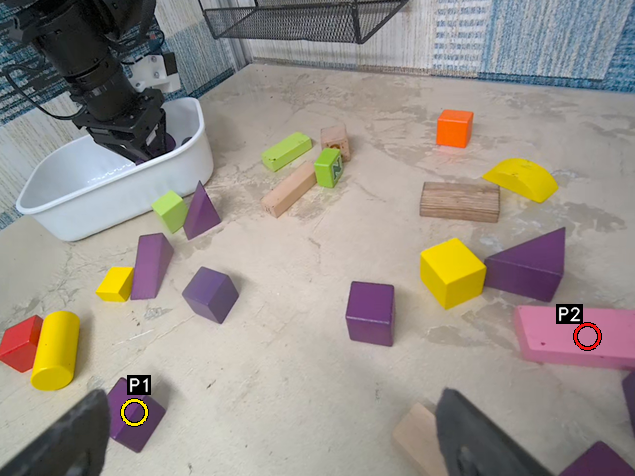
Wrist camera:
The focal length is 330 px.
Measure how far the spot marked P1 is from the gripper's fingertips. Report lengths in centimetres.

17.0 cm

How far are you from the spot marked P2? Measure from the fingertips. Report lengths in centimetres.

20.5 cm

